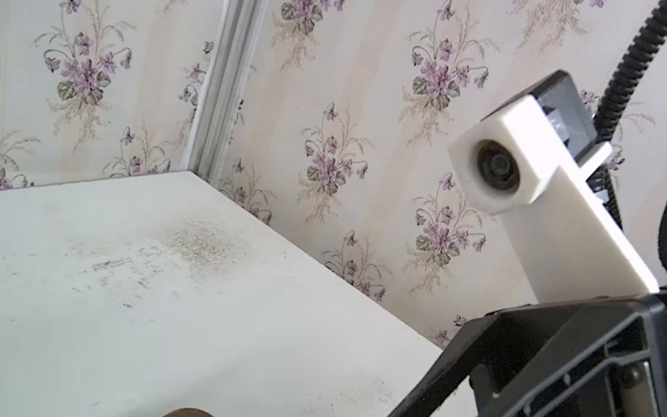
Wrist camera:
Input: how far apart the spot at pixel (91, 68) and the spot at pixel (218, 154)
Options: 53.1 centimetres | 25.4 centimetres | 12.1 centimetres | 5.8 centimetres
Output: 25.4 centimetres
Input: Camera-to-spot at pixel (91, 68) range?
Options: 68.0 centimetres | 34.1 centimetres
Output: 68.0 centimetres
Input: Who's closer to the camera, the spot at pixel (476, 77) or the spot at pixel (218, 154)?
Options: the spot at pixel (218, 154) | the spot at pixel (476, 77)
Output: the spot at pixel (476, 77)
